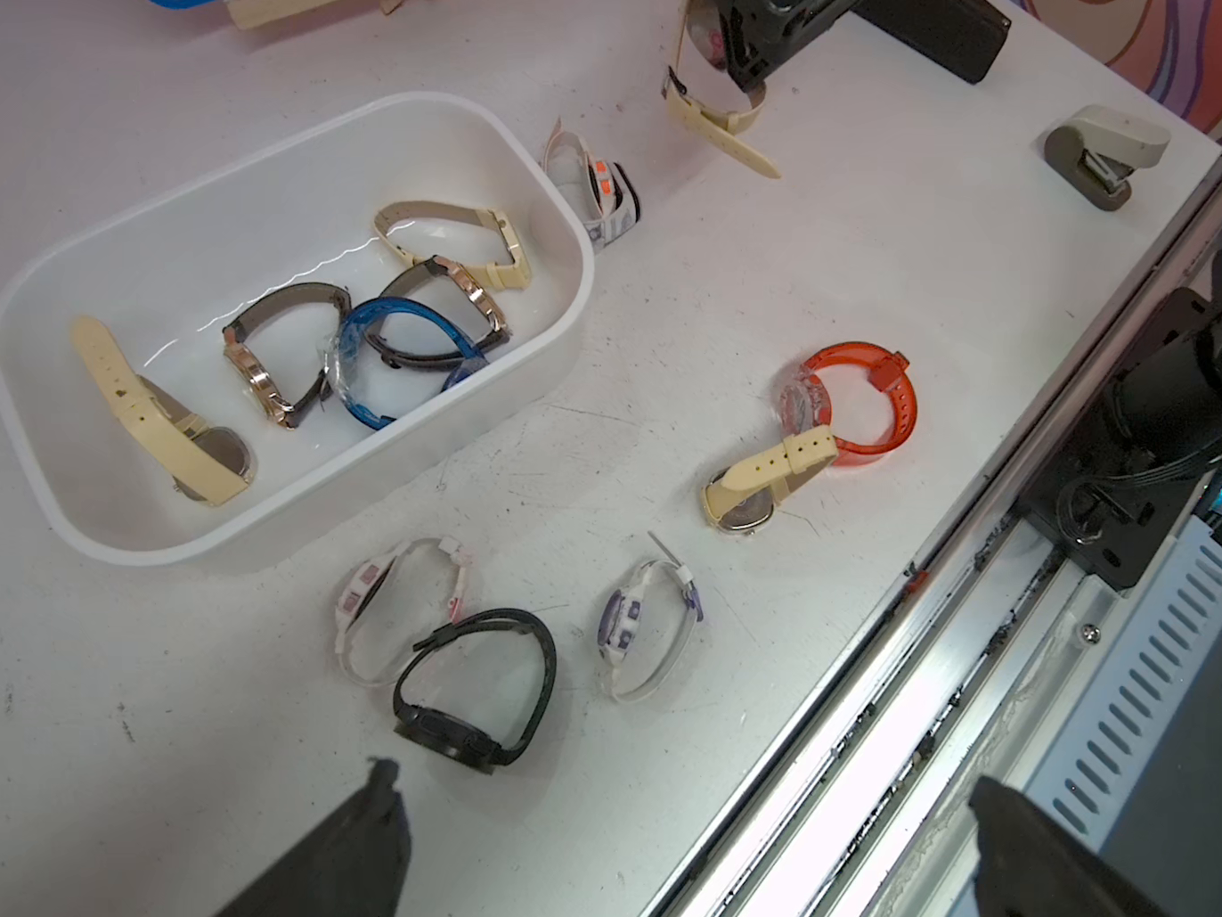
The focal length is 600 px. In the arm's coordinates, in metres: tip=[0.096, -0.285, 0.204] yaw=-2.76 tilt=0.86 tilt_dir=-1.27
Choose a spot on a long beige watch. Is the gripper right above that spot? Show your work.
Long beige watch: pixel (134, 405)
Where the gripper would land: (640, 772)
Error right in the image ≈ -0.219 m
Error up in the image ≈ 0.134 m
Image right, in the arm's axes = (cos(yaw), sin(yaw)) = (cos(-2.76), sin(-2.76)) = (-0.928, -0.372)
Image up, in the arm's axes = (-sin(yaw), cos(yaw)) = (0.372, -0.928)
Move = error right × image right + error up × image up = -0.219 × (-0.928, -0.372) + 0.134 × (0.372, -0.928) = (0.253, -0.043) m
Target = tip + move = (0.096, -0.285) + (0.253, -0.043) = (0.349, -0.328) m
Length of the move = √(0.253² + (-0.043)²) = 0.257 m
Lined up (within 0.02 m)? 0.257 ≥ 0.02, so no
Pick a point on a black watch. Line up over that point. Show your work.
Black watch: pixel (431, 727)
Where the gripper would land: (640, 772)
Error right in the image ≈ -0.084 m
Error up in the image ≈ 0.016 m
Image right, in the arm's axes = (cos(yaw), sin(yaw)) = (cos(-2.76), sin(-2.76)) = (-0.928, -0.372)
Image up, in the arm's axes = (-sin(yaw), cos(yaw)) = (0.372, -0.928)
Move = error right × image right + error up × image up = -0.084 × (-0.928, -0.372) + 0.016 × (0.372, -0.928) = (0.084, 0.016) m
Target = tip + move = (0.096, -0.285) + (0.084, 0.016) = (0.180, -0.269) m
Length of the move = √(0.084² + 0.016²) = 0.086 m
Already lined up (within 0.02 m)? 0.086 ≥ 0.02, so no
